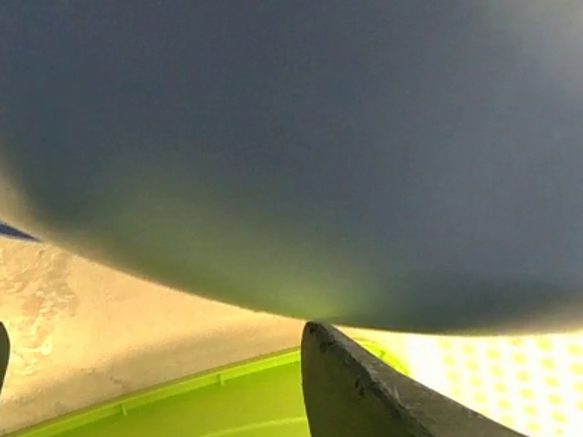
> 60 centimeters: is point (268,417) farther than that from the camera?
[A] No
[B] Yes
[A]
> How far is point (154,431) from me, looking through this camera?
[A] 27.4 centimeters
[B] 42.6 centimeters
[A]
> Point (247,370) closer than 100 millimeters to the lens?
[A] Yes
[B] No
[B]
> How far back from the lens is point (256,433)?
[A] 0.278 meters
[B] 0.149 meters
[A]
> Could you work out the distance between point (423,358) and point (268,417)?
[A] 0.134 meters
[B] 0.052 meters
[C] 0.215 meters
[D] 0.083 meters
[A]
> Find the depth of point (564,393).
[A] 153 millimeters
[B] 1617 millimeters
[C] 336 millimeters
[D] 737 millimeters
[C]
